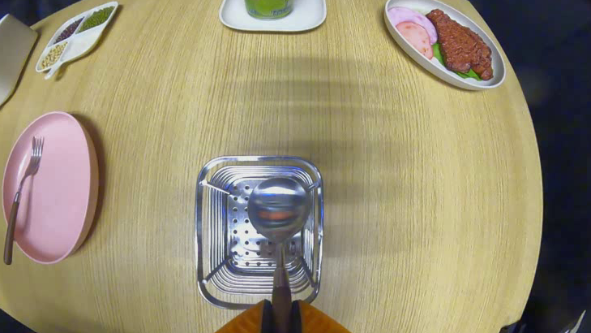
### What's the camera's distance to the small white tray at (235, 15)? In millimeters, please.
303

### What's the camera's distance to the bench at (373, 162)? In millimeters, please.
268

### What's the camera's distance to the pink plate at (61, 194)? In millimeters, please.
233

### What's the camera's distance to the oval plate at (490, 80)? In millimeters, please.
287

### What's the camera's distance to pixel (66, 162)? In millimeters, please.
242

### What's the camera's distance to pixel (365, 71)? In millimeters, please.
297

